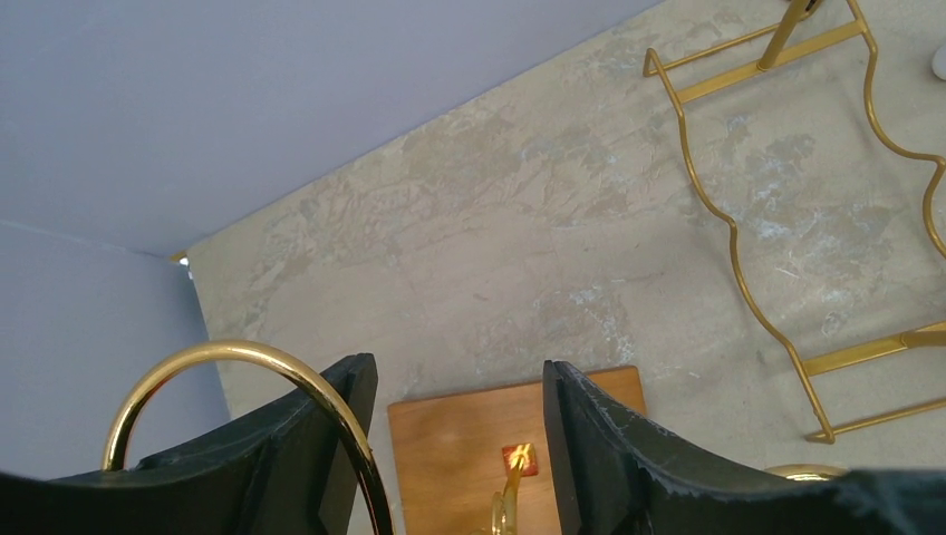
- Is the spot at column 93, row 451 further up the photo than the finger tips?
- no
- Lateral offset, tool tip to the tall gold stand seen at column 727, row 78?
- right by 20.7 cm
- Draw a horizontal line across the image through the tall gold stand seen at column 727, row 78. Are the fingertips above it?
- no
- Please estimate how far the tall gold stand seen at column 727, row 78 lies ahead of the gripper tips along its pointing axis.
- ~28.7 cm
